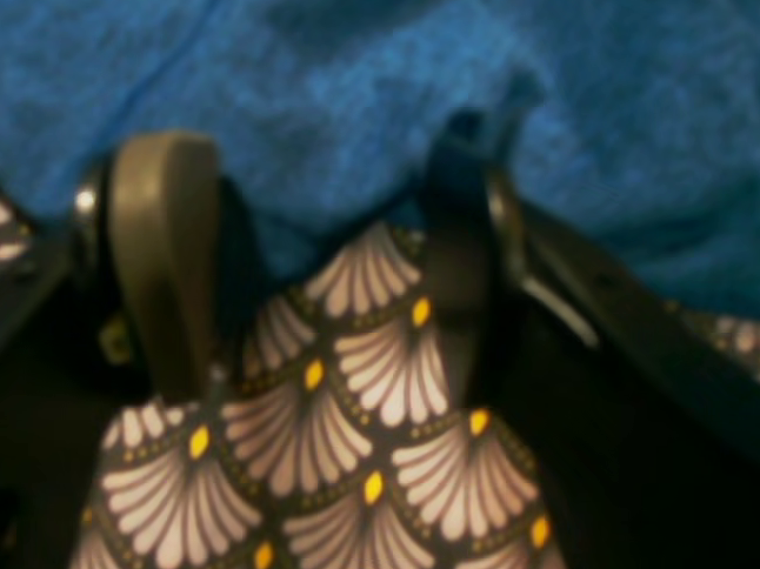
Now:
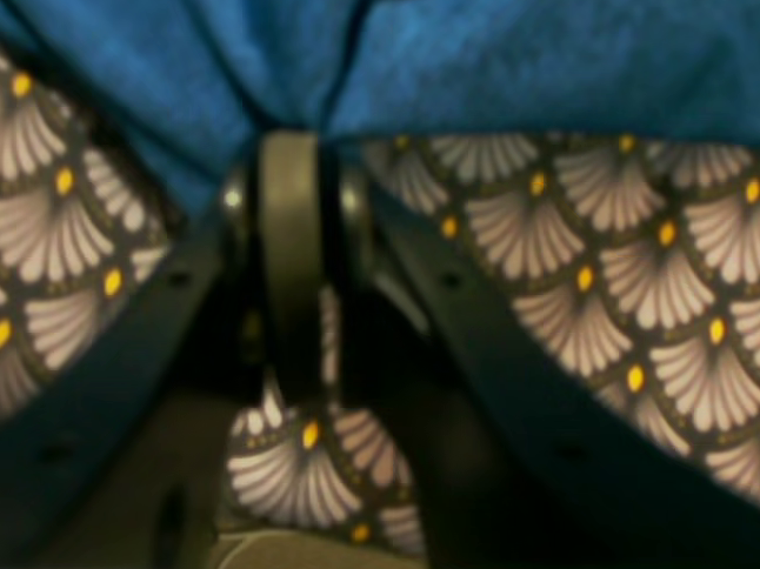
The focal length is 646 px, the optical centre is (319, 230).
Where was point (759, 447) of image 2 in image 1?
out of view
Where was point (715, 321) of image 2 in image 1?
hidden
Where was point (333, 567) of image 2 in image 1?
out of view
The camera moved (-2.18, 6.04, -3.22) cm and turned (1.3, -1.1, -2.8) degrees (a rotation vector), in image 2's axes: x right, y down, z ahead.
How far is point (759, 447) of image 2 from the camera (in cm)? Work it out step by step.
Same point in image 1: out of view, so can't triangulate
Depth by eye: about 16.5 cm
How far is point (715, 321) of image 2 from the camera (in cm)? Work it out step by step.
Same point in image 1: hidden, so can't triangulate
Depth by eye: about 17.0 cm
